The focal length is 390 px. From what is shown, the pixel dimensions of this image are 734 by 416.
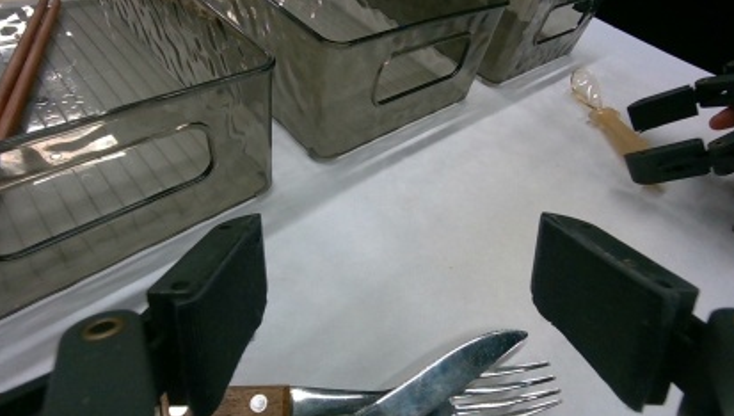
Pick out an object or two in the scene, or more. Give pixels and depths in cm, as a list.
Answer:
- knife (438, 381): 15.8 cm
- metal fork (512, 393): 16.4 cm
- spoon (605, 116): 31.2 cm

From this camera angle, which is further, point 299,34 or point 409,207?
point 409,207

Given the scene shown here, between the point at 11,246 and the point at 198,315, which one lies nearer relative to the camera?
the point at 198,315

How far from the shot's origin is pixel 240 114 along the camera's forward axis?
0.163m

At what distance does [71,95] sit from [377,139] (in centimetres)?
19.0

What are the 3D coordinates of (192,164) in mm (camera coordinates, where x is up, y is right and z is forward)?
(24, -96, 213)

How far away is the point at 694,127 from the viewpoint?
343mm

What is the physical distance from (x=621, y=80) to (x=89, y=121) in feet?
1.449

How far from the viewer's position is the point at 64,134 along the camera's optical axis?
0.118 metres

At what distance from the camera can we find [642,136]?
0.321 metres

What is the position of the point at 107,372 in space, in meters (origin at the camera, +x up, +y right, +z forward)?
(-0.022, -0.035, 0.052)

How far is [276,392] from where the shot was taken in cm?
14.0

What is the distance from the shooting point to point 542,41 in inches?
13.13

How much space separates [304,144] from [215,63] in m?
0.065

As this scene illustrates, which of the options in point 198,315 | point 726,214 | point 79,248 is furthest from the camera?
point 726,214

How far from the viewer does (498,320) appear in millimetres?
186

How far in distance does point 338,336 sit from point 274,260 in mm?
48

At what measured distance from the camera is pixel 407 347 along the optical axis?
0.170 metres
